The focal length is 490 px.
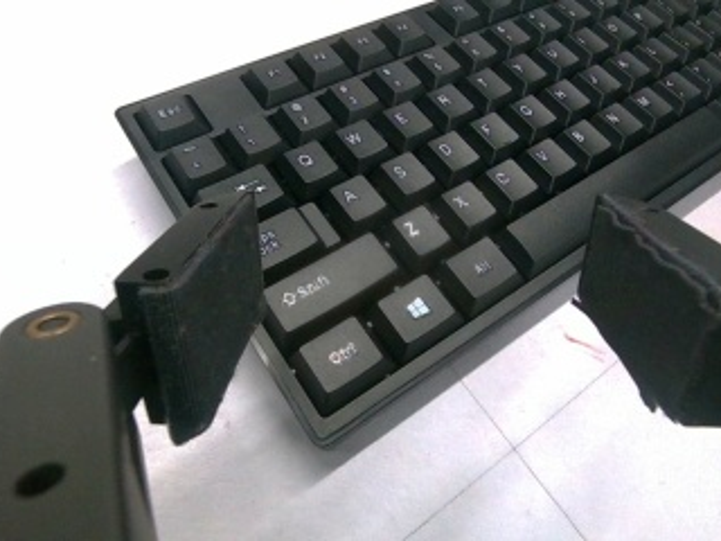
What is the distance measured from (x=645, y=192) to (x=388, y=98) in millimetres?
94

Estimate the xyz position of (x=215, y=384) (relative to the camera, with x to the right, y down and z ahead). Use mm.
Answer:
(-25, 19, 85)

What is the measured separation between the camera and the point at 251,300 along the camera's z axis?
10.1cm

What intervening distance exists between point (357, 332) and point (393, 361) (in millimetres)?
12

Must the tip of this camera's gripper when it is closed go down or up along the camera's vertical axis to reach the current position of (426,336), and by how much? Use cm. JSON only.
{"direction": "down", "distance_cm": 2.2}

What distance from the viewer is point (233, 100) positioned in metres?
0.17

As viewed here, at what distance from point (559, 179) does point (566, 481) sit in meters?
0.09

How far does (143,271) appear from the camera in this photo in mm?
76

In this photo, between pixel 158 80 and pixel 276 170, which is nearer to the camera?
pixel 276 170

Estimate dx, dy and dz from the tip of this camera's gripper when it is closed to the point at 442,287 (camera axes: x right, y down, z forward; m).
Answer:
(0.012, 0.009, 0.033)

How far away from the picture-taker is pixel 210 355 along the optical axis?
0.275ft

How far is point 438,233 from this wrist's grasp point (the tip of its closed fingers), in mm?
38

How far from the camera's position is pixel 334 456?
127 mm

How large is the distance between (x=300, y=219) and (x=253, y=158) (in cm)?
2.8

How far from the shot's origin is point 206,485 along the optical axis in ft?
0.40

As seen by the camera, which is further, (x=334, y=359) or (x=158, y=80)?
(x=158, y=80)

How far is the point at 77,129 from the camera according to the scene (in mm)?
180

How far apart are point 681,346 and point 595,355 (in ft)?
0.25

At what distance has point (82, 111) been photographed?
184 mm

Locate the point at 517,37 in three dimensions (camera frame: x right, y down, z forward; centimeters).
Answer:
(6.3, -9.3, 19.1)

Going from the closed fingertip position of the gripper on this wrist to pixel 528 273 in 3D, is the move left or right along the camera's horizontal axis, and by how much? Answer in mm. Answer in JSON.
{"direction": "right", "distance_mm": 39}

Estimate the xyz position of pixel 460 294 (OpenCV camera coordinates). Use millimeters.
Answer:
(28, 7, 136)

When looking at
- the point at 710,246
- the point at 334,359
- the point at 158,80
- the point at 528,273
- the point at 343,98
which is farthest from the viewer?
the point at 158,80

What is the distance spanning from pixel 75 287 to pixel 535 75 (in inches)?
6.78

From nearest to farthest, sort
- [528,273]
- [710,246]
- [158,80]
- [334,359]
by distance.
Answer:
1. [710,246]
2. [334,359]
3. [528,273]
4. [158,80]

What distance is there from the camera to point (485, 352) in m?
0.14
